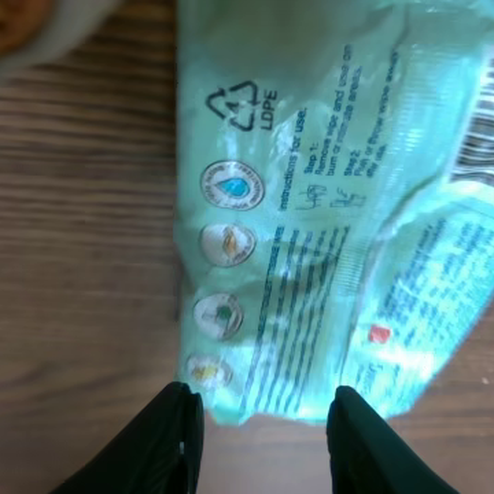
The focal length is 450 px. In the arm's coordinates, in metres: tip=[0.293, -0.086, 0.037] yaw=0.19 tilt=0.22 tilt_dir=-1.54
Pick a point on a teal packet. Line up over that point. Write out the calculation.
Teal packet: at (430, 70)
Going straight down, the gripper lands at: (265, 263)
Offset right in the image ≈ 0.031 m
Offset up in the image ≈ 0.060 m
Image right, in the arm's axes = (cos(yaw), sin(yaw)) = (cos(0.19), sin(0.19)) = (0.982, 0.189)
Image up, in the arm's axes = (-sin(yaw), cos(yaw)) = (-0.189, 0.982)
Move = offset right × image right + offset up × image up = 0.031 × (0.982, 0.189) + 0.060 × (-0.189, 0.982) = (0.019, 0.065) m
Target = tip + move = (0.293, -0.086) + (0.019, 0.065) = (0.312, -0.021) m
Distance to move = √(0.019² + 0.065²) = 0.068 m
Lined up before the move (within 0.02 m)? 0.068 ≥ 0.02, so no
